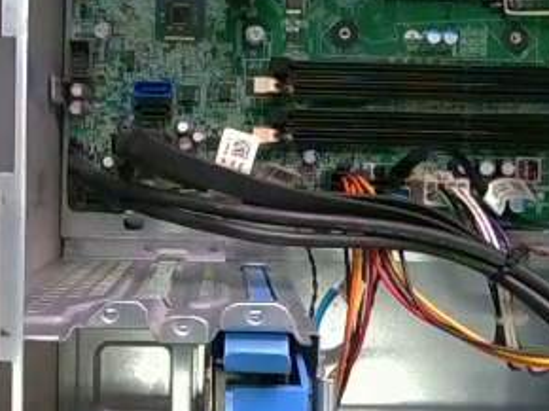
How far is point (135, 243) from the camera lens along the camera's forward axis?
33.8 centimetres

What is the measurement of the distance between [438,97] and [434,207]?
69 mm

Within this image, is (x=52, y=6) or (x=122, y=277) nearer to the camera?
(x=122, y=277)

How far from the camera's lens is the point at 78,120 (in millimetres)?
321

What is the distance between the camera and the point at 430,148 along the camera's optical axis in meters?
0.320

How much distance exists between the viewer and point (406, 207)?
0.912 feet

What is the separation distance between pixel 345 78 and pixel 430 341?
0.130 metres

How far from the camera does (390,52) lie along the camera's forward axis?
0.330 metres

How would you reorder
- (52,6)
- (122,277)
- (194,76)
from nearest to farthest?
(122,277) < (52,6) < (194,76)

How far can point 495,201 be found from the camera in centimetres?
32.3

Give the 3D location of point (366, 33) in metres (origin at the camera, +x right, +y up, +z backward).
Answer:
(0.040, 0.076, -0.329)

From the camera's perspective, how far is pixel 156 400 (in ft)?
1.136

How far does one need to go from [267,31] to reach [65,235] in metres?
0.129

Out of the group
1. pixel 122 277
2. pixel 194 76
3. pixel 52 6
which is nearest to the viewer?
pixel 122 277

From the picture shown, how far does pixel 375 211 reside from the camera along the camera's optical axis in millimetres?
269

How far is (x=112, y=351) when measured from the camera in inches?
13.52

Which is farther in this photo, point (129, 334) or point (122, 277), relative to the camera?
point (129, 334)

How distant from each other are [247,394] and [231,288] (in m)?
0.045

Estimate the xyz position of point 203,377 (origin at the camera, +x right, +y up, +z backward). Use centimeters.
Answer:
(-1.8, -4.4, -19.4)

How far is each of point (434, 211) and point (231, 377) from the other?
120 mm

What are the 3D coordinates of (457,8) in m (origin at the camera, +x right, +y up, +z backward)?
(0.080, 0.087, -0.332)

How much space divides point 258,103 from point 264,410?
0.164 meters

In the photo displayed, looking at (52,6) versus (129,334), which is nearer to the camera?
(52,6)
